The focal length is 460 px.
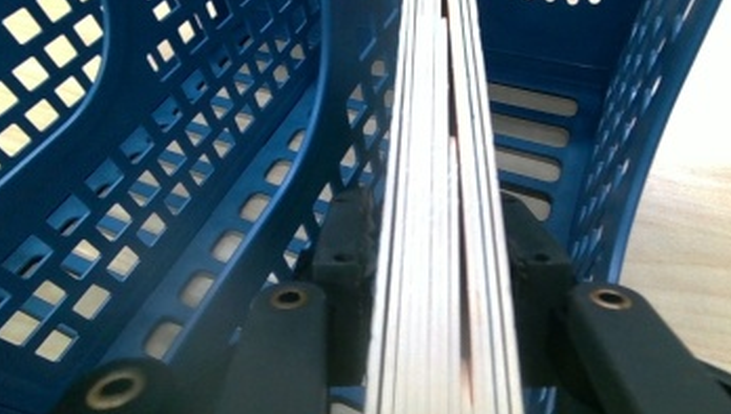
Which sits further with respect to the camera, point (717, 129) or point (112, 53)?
point (717, 129)

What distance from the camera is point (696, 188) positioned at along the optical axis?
0.21 m

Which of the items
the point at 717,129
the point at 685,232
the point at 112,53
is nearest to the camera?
the point at 112,53

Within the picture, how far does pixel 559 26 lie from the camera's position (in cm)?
23.8

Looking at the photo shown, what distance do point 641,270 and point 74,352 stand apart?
0.23 m

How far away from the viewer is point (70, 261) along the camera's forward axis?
22.4 cm

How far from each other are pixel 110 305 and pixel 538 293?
0.18 metres

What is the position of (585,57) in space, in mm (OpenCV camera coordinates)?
(120, -82, 243)

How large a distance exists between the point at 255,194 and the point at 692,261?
20.5 cm

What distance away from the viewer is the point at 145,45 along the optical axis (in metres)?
0.17

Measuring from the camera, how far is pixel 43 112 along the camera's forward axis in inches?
11.54

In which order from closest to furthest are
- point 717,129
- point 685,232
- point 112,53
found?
point 112,53
point 685,232
point 717,129

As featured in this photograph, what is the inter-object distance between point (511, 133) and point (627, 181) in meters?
0.15

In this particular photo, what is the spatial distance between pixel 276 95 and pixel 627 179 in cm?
19.9

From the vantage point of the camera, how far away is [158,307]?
0.20 meters

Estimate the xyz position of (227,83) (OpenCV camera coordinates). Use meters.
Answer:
(-0.064, -0.058, 0.214)

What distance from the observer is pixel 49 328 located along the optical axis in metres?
0.17

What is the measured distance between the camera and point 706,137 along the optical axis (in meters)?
0.23

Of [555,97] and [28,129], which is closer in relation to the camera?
[28,129]

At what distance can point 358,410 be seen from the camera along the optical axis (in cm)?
17.5

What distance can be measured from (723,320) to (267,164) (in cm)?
21.8

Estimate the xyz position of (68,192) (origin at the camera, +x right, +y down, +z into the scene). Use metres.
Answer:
(-0.101, -0.005, 0.157)

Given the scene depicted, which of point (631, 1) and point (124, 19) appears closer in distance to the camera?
point (124, 19)
